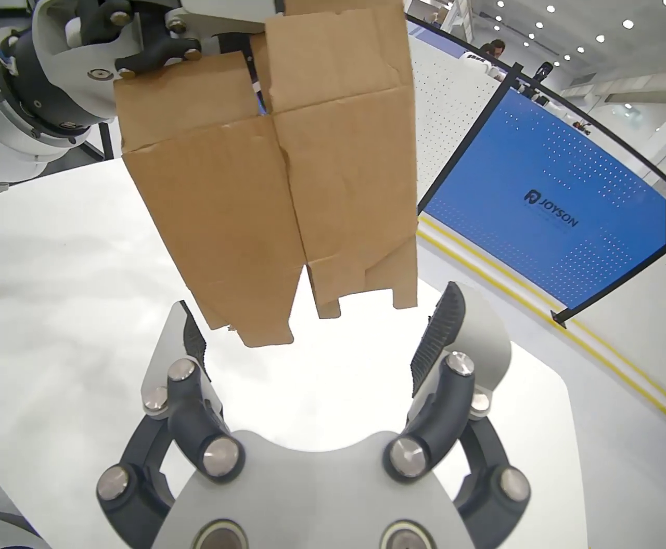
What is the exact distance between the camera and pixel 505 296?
2.012 m

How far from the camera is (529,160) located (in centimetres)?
154.2

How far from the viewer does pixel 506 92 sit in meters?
1.381

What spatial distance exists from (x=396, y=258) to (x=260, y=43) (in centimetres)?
14.7

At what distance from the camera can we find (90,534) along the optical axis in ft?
0.594

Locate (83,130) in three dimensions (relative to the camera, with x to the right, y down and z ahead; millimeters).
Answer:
(-166, -101, 162)

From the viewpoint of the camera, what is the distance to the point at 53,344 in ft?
0.837

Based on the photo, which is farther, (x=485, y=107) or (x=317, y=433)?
(x=485, y=107)

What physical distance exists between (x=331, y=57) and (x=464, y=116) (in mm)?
1883

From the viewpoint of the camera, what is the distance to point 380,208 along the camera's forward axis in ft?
0.508

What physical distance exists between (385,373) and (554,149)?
1975 mm

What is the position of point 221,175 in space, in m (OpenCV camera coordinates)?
(-0.055, -0.053, 0.135)

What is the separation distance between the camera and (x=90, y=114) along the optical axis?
0.469ft

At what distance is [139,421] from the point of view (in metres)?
0.243

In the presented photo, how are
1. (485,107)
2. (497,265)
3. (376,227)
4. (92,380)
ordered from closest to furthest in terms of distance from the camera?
(376,227), (92,380), (485,107), (497,265)

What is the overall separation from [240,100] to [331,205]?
0.073 m

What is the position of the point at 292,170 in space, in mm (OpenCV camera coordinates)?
(-17, -56, 135)

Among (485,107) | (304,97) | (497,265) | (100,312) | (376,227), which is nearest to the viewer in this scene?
(304,97)

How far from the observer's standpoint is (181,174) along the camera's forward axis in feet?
0.439

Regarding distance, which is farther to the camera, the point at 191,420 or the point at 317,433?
the point at 317,433

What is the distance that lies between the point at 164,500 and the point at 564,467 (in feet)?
1.915

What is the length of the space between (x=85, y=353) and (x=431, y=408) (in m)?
0.347

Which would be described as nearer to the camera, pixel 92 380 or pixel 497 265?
pixel 92 380
